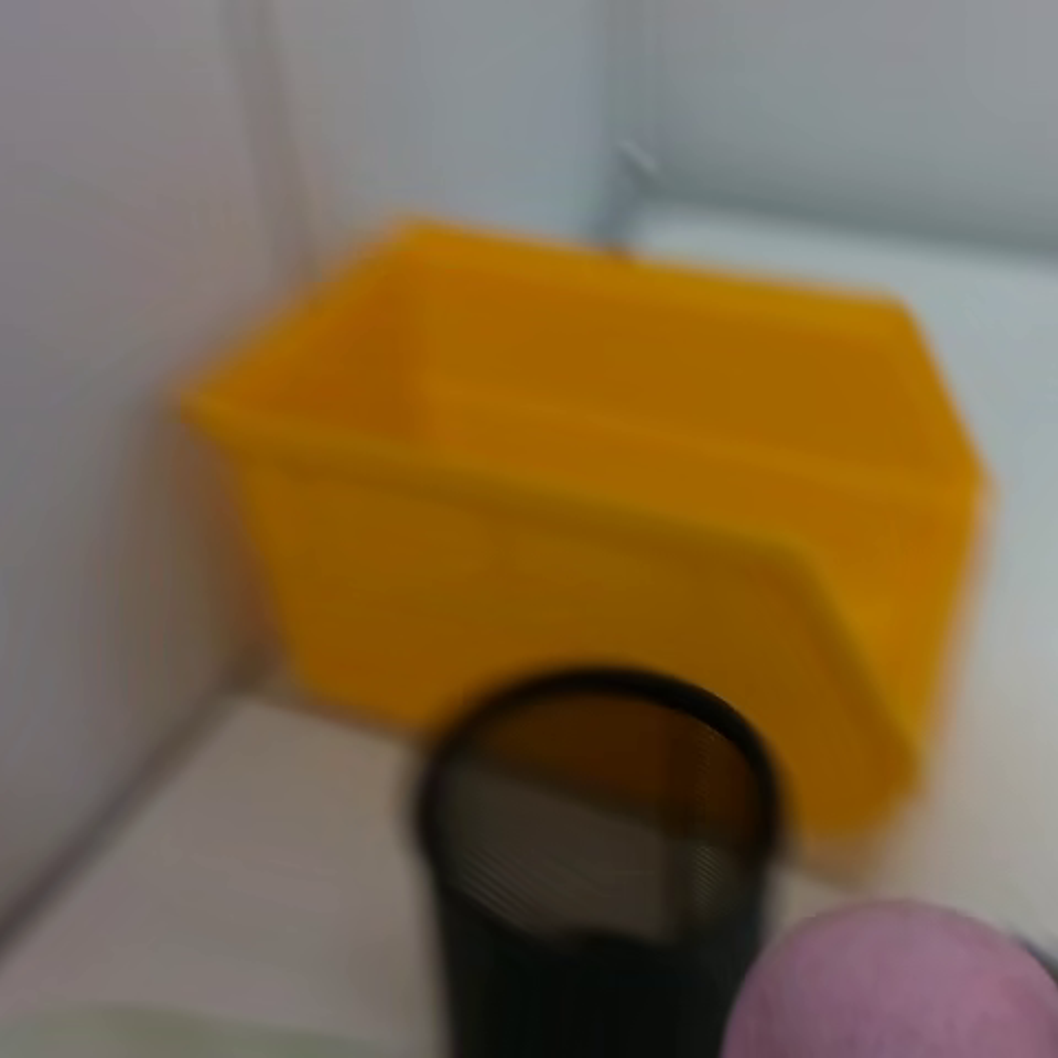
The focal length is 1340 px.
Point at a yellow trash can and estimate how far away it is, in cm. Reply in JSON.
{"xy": [519, 380], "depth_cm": 49.3}
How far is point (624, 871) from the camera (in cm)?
36.1
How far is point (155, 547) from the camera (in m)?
0.417
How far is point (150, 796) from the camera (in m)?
0.427
